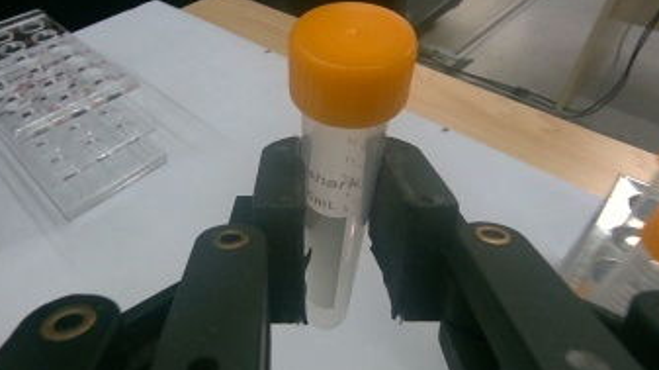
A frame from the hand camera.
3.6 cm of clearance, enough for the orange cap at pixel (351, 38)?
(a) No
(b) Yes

b

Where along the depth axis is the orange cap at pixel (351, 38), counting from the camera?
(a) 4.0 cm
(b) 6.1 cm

b

